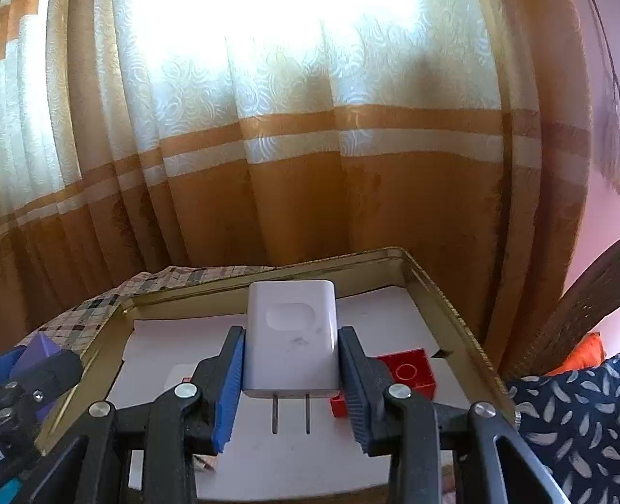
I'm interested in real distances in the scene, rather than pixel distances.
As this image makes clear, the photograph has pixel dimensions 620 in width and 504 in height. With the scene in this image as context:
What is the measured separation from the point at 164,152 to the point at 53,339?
0.34 meters

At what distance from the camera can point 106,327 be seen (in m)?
0.22

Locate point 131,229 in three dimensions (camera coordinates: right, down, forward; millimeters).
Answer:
(-378, -51, 544)

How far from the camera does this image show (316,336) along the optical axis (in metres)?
0.11

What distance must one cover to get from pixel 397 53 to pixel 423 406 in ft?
1.42

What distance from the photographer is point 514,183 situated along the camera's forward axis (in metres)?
0.29

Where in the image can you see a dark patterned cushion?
(588, 427)

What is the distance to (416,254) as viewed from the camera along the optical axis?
0.43 metres

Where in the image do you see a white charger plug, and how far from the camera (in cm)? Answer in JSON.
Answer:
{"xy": [291, 340], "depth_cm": 10.8}

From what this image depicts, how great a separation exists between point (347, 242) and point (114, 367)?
0.36 meters

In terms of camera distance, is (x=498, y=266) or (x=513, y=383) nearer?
(x=513, y=383)

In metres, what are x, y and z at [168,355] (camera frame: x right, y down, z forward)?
(-0.130, 0.096, 0.238)

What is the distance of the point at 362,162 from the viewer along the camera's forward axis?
1.176ft

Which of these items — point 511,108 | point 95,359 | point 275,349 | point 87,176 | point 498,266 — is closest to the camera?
point 275,349

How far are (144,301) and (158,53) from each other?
1.315 feet

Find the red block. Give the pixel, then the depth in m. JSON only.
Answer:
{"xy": [406, 371], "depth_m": 0.165}

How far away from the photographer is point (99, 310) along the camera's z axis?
32.3 cm

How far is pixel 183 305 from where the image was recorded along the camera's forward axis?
0.900 ft

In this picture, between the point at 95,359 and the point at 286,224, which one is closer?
the point at 95,359

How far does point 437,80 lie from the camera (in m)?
0.35
